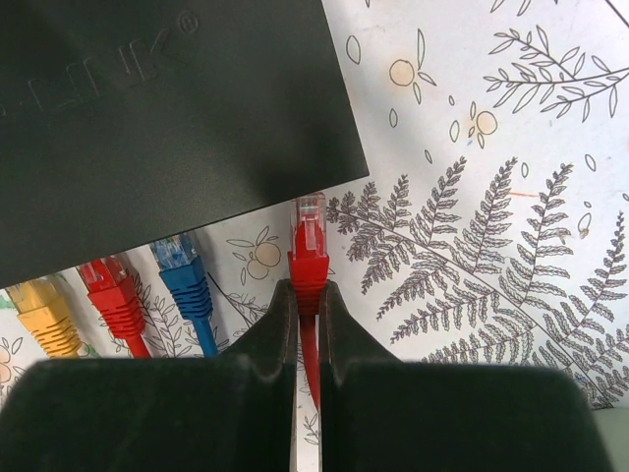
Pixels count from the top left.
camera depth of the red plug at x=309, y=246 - 12.7 centimetres.
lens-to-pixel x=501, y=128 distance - 13.2 centimetres.
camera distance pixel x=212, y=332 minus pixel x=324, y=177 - 4.6 centimetres.
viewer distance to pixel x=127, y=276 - 14.3 centimetres.
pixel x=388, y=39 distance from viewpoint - 12.4 centimetres.
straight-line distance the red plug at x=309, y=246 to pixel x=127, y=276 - 7.1 centimetres.
